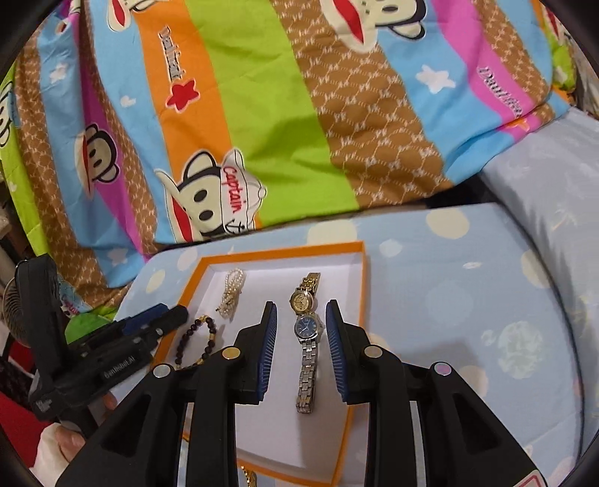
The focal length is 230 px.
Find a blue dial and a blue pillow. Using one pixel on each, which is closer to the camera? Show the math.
Blue dial: pixel (306, 327), depth: about 19.5 cm
Blue pillow: pixel (467, 300), depth: about 15.9 cm
Comparison: 15.9 < 19.5
Closer: blue pillow
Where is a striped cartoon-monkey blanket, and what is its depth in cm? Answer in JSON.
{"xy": [281, 112], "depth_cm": 30.3}
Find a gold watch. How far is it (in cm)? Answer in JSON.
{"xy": [303, 295], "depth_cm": 21.4}
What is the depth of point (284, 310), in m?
0.225
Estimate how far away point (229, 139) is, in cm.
34.0
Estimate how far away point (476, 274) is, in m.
0.169
